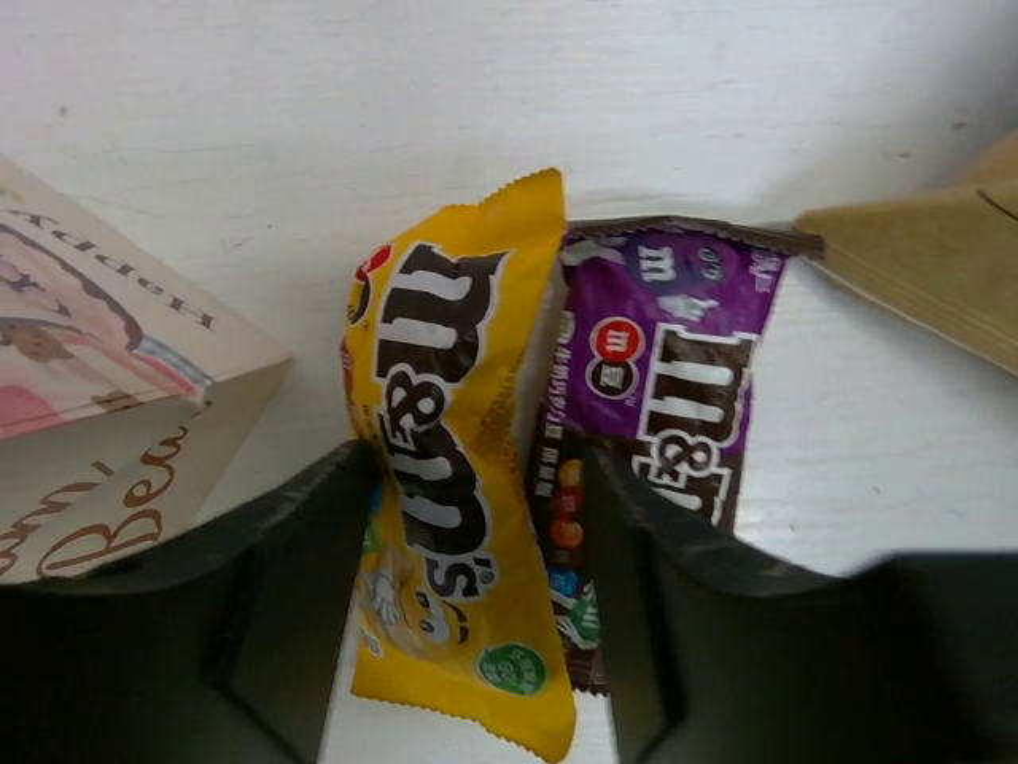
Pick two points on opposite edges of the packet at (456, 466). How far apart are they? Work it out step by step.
True size ≈ 12.0 cm
Opposite edges: (451, 208), (462, 717)
Size in the image = √((462 − 451)² + (717 − 208)²) = 509 px
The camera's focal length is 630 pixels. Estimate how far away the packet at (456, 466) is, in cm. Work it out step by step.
Distance from the camera = focal length × true size ÷ size in the image = 630 × 12.0 ÷ 509 = 14.9 cm
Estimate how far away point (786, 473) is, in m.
0.17
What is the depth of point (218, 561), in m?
0.08
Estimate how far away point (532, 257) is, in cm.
12.9
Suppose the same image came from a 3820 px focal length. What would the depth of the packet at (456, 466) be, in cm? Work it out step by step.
Distance from the camera = focal length × true size ÷ size in the image = 3820 × 12.0 ÷ 509 = 90.1 cm
